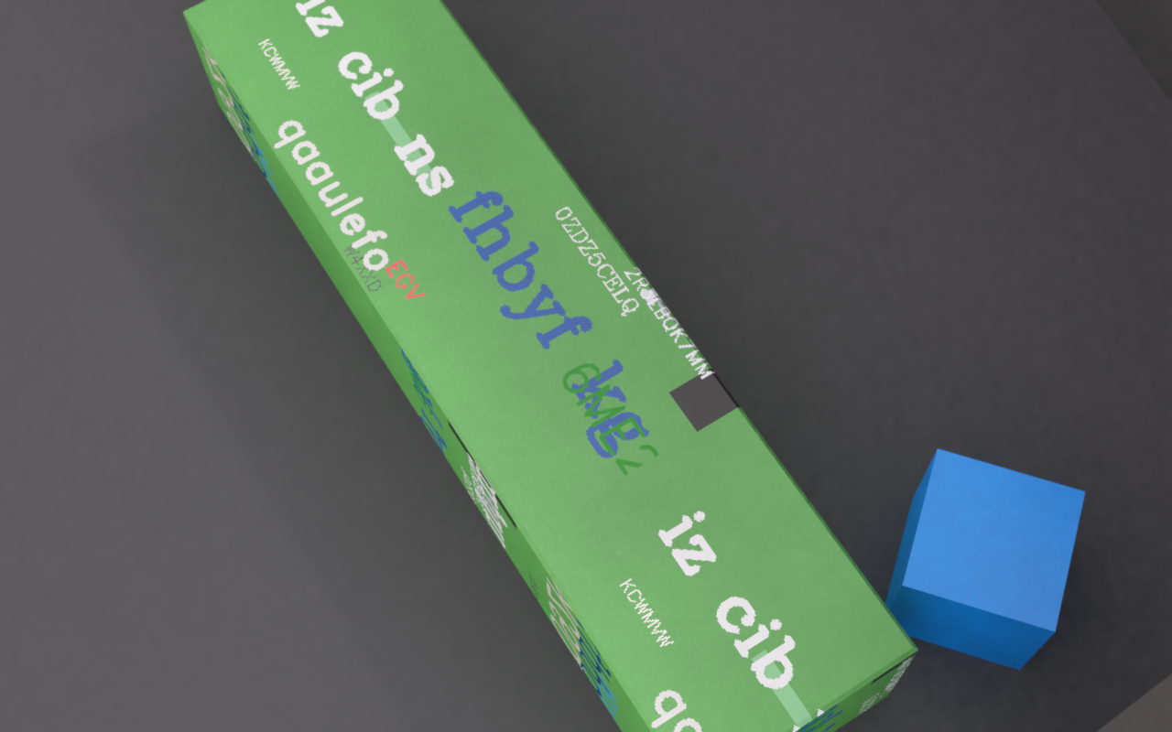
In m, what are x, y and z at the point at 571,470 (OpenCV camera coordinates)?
(-0.003, 0.020, 0.309)

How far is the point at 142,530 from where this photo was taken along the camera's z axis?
1.131ft

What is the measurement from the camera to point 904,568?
0.32 meters

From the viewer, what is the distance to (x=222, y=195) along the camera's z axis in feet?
1.24

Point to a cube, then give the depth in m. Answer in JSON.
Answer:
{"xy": [984, 559], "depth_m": 0.310}

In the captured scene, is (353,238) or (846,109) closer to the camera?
(353,238)

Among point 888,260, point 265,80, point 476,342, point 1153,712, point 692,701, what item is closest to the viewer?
point 1153,712

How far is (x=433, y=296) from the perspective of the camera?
325 millimetres

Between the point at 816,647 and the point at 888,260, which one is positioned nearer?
the point at 816,647

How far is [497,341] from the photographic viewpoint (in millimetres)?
320

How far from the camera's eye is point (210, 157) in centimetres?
38.2

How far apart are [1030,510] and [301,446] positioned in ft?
0.50

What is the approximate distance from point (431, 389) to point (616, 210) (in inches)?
3.14

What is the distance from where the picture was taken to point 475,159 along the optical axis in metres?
0.34

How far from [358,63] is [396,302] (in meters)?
0.06

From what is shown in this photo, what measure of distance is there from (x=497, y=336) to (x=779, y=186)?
0.298 ft

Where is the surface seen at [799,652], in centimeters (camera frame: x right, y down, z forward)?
(3.8, 5.1, 29.4)

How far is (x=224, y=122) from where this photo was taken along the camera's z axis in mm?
386
